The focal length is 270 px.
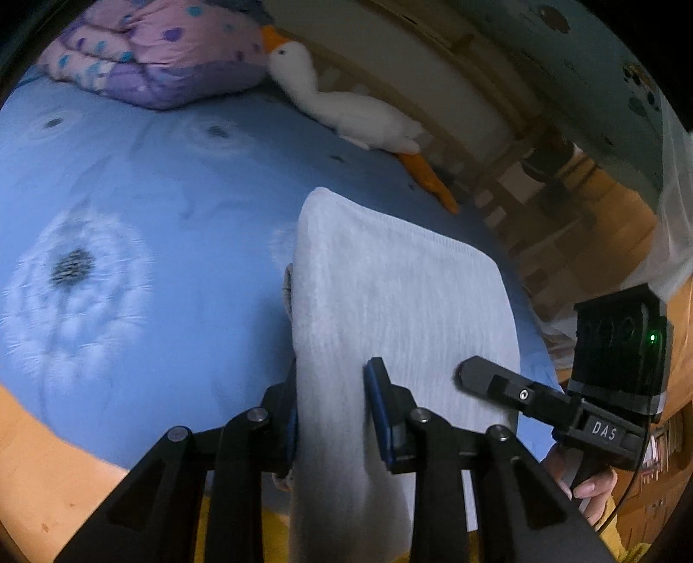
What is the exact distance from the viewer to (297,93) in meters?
0.657

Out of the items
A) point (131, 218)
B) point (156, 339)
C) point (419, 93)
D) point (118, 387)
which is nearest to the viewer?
point (118, 387)

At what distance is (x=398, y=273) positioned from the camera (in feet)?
0.454

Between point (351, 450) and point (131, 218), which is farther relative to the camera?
point (131, 218)

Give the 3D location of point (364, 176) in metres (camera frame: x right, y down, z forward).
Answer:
(0.078, -0.327, 0.677)

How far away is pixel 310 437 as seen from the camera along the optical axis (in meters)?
0.078

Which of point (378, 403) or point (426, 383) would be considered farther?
point (426, 383)

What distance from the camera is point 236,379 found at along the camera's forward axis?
21.6 cm

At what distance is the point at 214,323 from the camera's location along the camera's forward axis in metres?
0.235

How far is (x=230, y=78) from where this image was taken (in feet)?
1.485

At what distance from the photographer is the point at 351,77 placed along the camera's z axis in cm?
100.8

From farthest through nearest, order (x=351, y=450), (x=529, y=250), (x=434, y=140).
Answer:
(x=434, y=140) > (x=529, y=250) > (x=351, y=450)

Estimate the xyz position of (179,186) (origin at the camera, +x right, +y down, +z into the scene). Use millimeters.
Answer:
(-211, -148, 294)

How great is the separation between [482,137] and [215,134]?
1.450m

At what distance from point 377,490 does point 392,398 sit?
0.039 m

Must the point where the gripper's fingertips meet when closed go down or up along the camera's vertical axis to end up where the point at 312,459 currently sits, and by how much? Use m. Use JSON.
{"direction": "down", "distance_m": 0.018}

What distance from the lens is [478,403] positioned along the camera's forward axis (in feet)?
0.420

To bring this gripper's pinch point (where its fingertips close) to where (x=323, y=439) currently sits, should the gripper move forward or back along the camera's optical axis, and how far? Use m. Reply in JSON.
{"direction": "back", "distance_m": 0.053}

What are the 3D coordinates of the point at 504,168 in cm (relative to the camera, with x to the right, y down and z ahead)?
(97.9, -74.3, 118.6)

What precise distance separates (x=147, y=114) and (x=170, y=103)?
5.3 centimetres

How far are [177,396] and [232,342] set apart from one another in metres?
0.076

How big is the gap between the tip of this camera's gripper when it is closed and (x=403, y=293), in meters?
0.051

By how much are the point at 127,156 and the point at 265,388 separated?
0.378 m

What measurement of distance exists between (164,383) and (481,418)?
0.229m

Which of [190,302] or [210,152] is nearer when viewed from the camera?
[190,302]

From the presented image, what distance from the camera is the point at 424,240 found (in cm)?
15.4

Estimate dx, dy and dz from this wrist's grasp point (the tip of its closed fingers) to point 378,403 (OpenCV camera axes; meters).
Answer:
(0.015, 0.002, -0.046)
